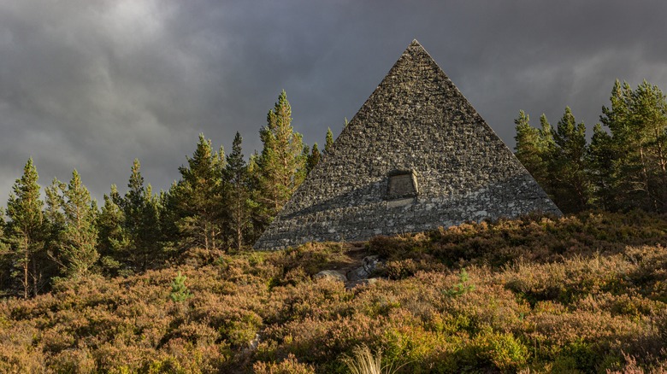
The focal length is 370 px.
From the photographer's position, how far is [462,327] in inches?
263

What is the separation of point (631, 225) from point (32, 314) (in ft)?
70.5

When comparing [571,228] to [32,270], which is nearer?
[571,228]

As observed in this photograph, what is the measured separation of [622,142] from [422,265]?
86.7 ft

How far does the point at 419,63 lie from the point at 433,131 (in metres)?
5.09

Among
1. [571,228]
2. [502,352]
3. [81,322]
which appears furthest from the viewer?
[571,228]

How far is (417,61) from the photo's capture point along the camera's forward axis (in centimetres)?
2233

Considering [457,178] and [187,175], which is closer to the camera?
[457,178]

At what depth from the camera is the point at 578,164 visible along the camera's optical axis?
108ft

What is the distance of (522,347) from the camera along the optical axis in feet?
17.7

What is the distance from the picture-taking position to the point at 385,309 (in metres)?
7.90

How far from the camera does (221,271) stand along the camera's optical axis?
49.4 ft

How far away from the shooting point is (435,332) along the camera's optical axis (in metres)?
6.43

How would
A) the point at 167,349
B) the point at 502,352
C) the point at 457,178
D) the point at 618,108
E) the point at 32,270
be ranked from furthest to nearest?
the point at 32,270 > the point at 618,108 > the point at 457,178 > the point at 167,349 > the point at 502,352

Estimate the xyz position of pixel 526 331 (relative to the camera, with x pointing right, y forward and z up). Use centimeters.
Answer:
(320, 611, -240)

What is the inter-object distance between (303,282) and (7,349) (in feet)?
25.1

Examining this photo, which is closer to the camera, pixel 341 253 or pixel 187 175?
pixel 341 253

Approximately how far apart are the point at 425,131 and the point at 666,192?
19933 millimetres

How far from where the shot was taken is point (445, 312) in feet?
23.6

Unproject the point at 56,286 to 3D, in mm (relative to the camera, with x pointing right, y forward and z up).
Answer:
(-11444, 15242, -4121)

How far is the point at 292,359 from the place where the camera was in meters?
6.27

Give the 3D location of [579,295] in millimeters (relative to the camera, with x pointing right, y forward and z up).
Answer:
(5137, 7699, -2260)

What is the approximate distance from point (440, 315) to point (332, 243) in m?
10.1
